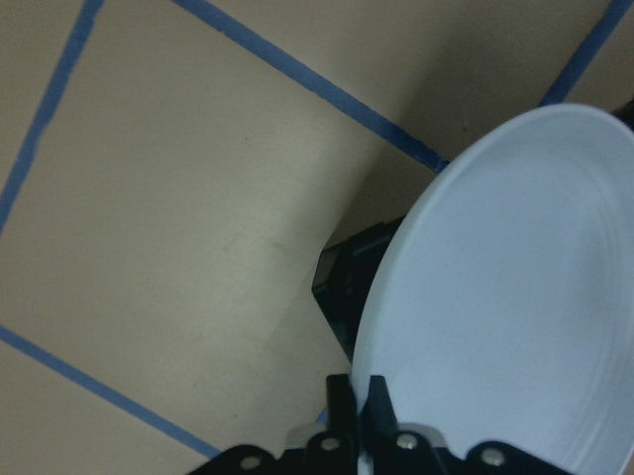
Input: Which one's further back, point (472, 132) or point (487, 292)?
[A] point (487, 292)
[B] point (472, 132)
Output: [B]
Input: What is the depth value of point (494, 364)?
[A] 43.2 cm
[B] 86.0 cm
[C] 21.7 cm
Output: [C]
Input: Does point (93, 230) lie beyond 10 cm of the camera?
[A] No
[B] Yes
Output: [B]
